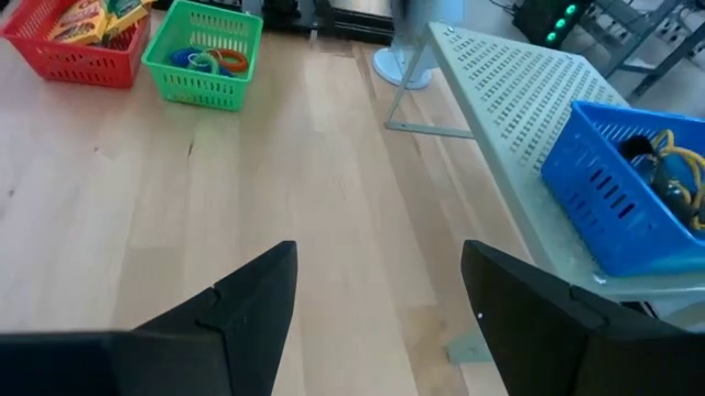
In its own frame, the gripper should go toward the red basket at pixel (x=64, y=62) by 32.0 centimeters left and 5.6 centimeters up.
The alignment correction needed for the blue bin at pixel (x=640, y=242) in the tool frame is 15.3 centimeters right and 4.0 centimeters down.
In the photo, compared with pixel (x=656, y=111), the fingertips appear lower.
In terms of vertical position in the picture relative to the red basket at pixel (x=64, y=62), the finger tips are further down.
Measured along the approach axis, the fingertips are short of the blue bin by 8.3 centimeters.
